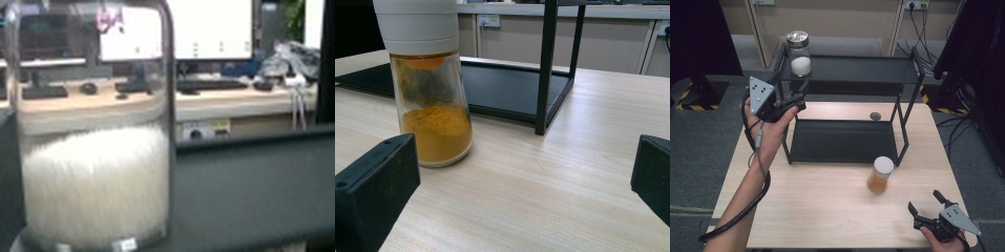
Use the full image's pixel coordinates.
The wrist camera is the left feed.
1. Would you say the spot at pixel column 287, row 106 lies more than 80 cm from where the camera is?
Yes
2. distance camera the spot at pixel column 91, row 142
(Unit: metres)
Approximately 0.157 m
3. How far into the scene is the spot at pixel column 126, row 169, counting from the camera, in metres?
Approximately 0.161 m
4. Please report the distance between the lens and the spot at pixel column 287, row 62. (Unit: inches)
Approximately 74.2 in
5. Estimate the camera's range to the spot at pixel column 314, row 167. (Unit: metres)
Approximately 0.243 m
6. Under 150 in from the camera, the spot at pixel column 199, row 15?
Yes
